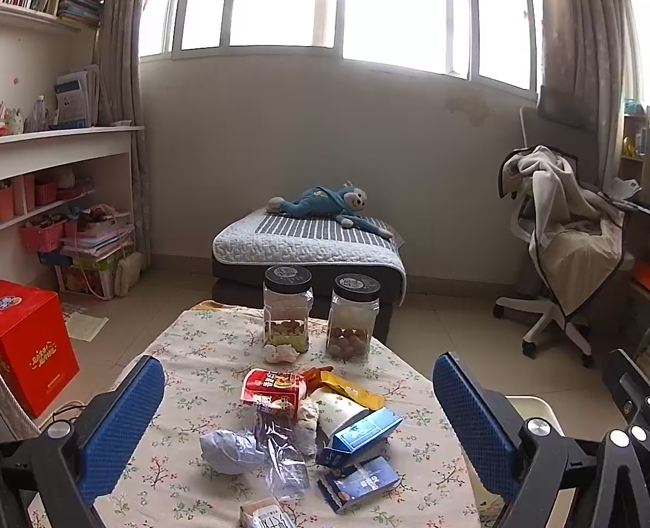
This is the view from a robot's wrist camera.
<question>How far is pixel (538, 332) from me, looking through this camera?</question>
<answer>Somewhere near 1.195 metres.</answer>
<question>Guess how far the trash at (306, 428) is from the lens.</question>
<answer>Estimated at 0.459 metres.</answer>
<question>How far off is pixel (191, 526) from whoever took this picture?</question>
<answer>Pixel (191, 526) sits about 0.298 metres away.</answer>
